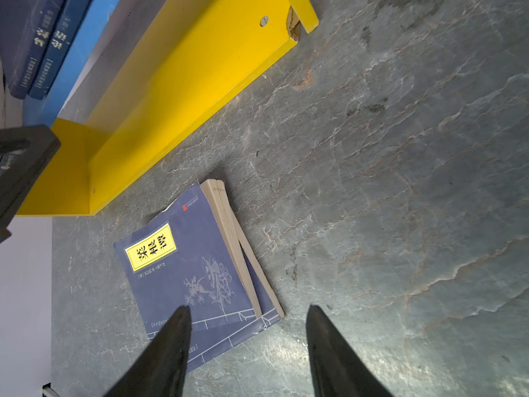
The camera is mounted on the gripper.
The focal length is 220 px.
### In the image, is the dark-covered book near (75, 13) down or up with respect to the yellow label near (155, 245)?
Up

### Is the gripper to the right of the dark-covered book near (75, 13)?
Yes

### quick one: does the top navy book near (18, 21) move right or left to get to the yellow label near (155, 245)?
Right

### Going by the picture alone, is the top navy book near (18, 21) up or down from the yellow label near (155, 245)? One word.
Up

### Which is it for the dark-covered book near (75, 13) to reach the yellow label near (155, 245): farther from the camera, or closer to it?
Farther

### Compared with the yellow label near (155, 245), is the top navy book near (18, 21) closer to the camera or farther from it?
Closer

